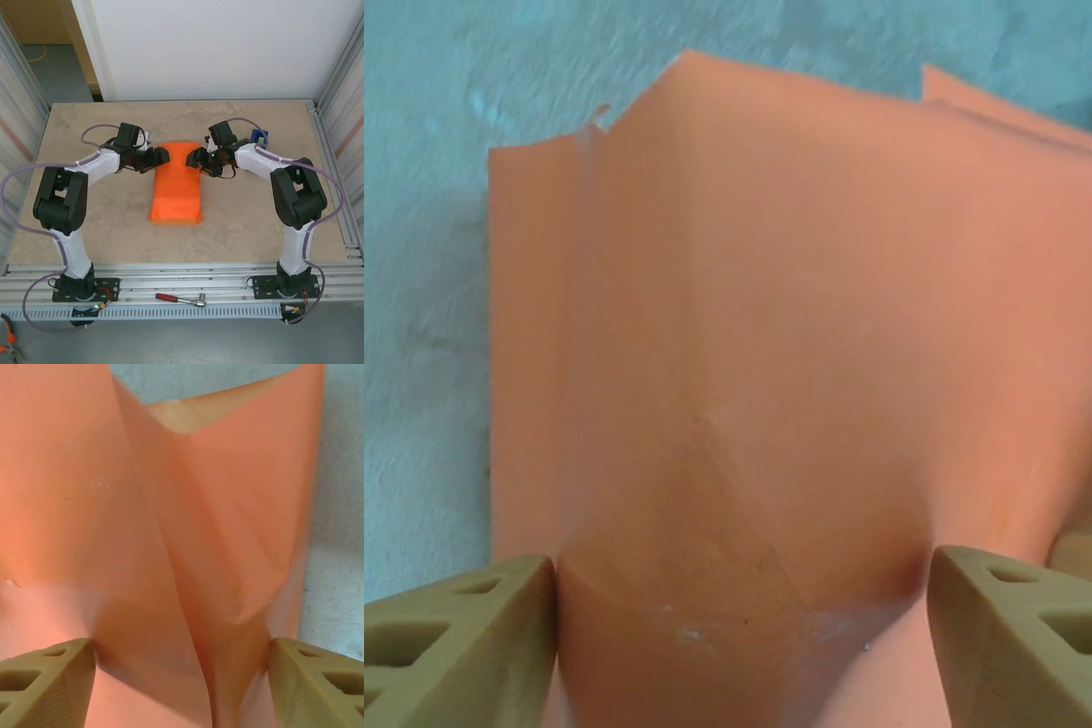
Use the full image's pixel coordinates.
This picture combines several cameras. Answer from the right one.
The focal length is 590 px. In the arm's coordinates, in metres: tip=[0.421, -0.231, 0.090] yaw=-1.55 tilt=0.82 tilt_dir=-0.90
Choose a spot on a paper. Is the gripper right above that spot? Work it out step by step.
Paper: at (831, 350)
Going straight down, the gripper lands at: (739, 575)
Offset right in the image ≈ 0.000 m
Offset up in the image ≈ 0.036 m
Image right, in the arm's axes = (cos(yaw), sin(yaw)) = (cos(-1.55), sin(-1.55)) = (0.021, -1.000)
Image up, in the arm's axes = (-sin(yaw), cos(yaw)) = (1.000, 0.021)
Move = offset right × image right + offset up × image up = 0.000 × (0.021, -1.000) + 0.036 × (1.000, 0.021) = (0.036, 0.001) m
Target = tip + move = (0.421, -0.231) + (0.036, 0.001) = (0.457, -0.230) m
Distance to move = √(0.036² + 0.001²) = 0.036 m
Lined up (within 0.02 m)? 0.036 ≥ 0.02, so no
